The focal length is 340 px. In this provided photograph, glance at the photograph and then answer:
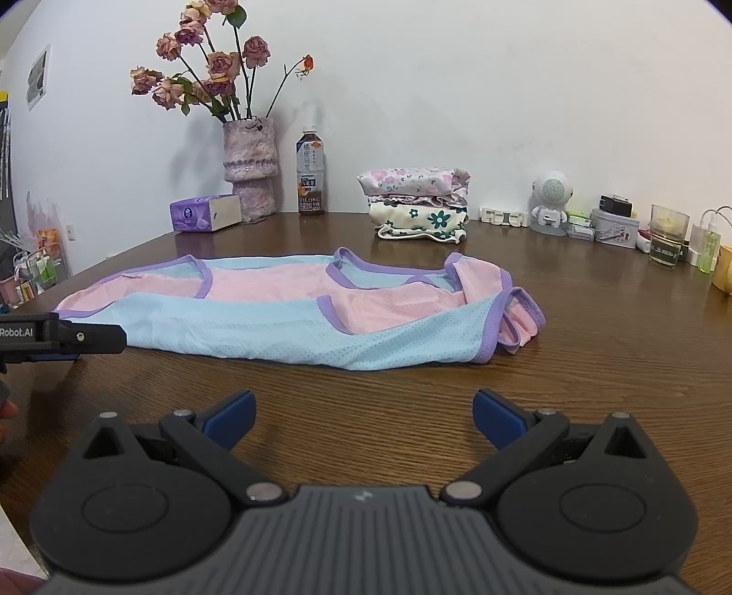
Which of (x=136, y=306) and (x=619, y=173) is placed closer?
(x=136, y=306)

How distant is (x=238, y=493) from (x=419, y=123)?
30.39 inches

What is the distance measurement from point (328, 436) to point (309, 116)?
0.778 m

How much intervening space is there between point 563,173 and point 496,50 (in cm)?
31.2

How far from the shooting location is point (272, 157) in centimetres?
73.0

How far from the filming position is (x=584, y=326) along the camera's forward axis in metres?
0.272

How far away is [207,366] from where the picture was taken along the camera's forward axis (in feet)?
0.755

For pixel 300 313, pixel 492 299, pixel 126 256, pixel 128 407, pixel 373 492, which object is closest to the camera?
pixel 373 492

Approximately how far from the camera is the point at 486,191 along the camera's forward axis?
2.262 ft

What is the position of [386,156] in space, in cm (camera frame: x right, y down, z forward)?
(4.8, -34.6, 72.2)

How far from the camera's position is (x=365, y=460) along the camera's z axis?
0.158 metres

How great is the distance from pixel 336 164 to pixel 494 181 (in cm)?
36.9

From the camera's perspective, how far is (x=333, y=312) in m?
0.274

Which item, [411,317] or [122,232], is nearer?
[411,317]

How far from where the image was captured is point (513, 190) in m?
0.670

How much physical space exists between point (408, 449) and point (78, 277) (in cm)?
61.7

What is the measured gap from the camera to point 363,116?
0.696 metres

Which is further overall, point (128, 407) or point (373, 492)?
point (128, 407)

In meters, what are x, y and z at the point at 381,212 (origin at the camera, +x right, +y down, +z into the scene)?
(0.025, -0.155, 0.532)

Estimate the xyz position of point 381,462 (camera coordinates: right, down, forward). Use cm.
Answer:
(0.8, 7.5, 15.7)

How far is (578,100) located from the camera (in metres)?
0.532

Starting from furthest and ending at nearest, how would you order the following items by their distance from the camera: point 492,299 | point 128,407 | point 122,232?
1. point 122,232
2. point 492,299
3. point 128,407

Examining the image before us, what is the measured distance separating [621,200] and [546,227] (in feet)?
0.652
